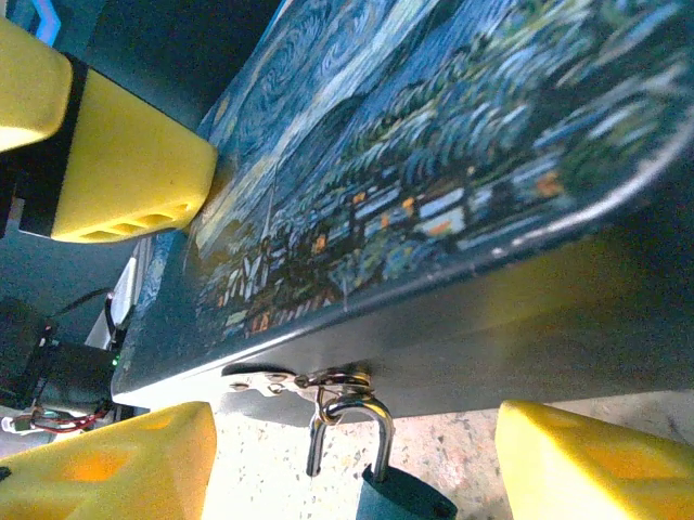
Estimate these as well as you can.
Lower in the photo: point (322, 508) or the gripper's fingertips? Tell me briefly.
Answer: Point (322, 508) is lower in the photo.
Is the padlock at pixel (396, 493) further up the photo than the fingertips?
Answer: No.
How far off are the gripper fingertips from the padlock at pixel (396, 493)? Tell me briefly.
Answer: The padlock at pixel (396, 493) sits 19 mm from the gripper's fingertips.
